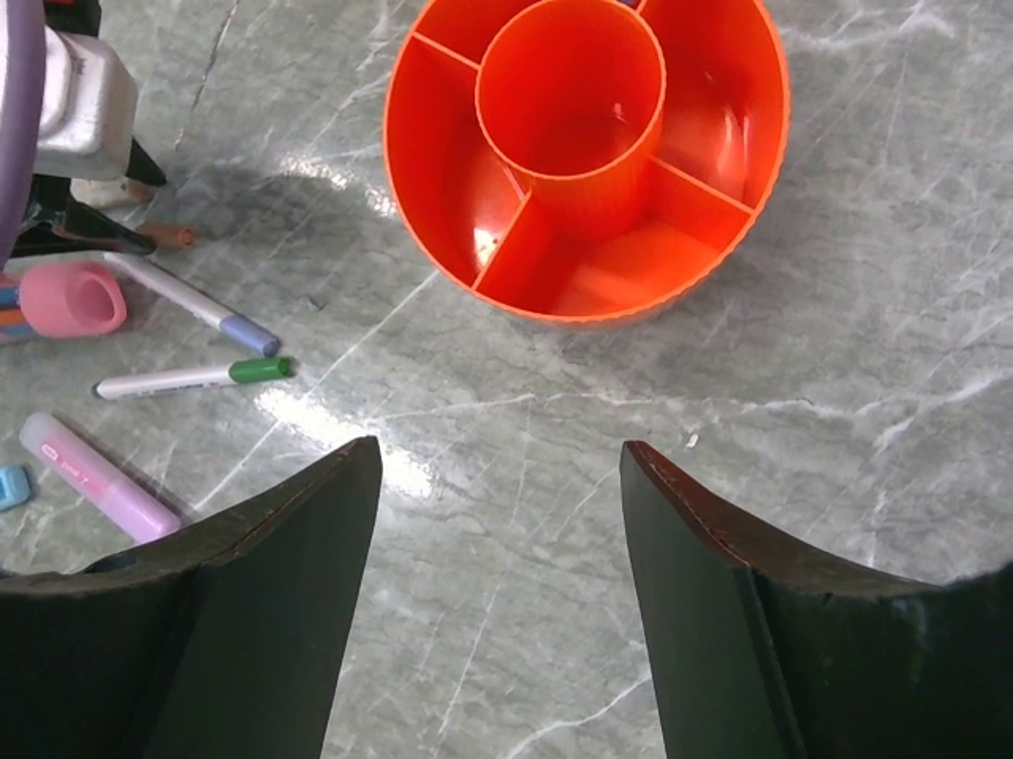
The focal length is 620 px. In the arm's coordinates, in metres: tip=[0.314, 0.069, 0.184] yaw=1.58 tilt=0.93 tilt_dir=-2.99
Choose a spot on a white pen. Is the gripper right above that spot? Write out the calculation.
White pen: pixel (223, 320)
Spot straight below the gripper: (575, 425)
Gap right in the picture ≈ -0.194 m
Gap up in the picture ≈ 0.057 m
Picture right, in the arm's axes = (cos(yaw), sin(yaw)) = (cos(1.58), sin(1.58)) = (-0.009, 1.000)
Picture up, in the arm's axes = (-sin(yaw), cos(yaw)) = (-1.000, -0.009)
Move = gap right * picture right + gap up * picture up = -0.194 * (-0.009, 1.000) + 0.057 * (-1.000, -0.009) = (-0.055, -0.195) m
Target = tip + move = (0.314, 0.069) + (-0.055, -0.195) = (0.259, -0.126) m
Length of the move = sqrt((-0.055)^2 + (-0.195)^2) = 0.203 m
Lined up (within 0.02 m)? 0.203 >= 0.02, so no
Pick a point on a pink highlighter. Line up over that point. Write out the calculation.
Pink highlighter: pixel (121, 498)
Spot straight below the gripper: (575, 425)
Gap right in the picture ≈ -0.255 m
Gap up in the picture ≈ -0.044 m
Picture right, in the arm's axes = (cos(yaw), sin(yaw)) = (cos(1.58), sin(1.58)) = (-0.009, 1.000)
Picture up, in the arm's axes = (-sin(yaw), cos(yaw)) = (-1.000, -0.009)
Move = gap right * picture right + gap up * picture up = -0.255 * (-0.009, 1.000) + (-0.044) * (-1.000, -0.009) = (0.046, -0.255) m
Target = tip + move = (0.314, 0.069) + (0.046, -0.255) = (0.360, -0.186) m
Length of the move = sqrt(0.046^2 + (-0.255)^2) = 0.259 m
Lined up already (within 0.02 m)? 0.259 >= 0.02, so no
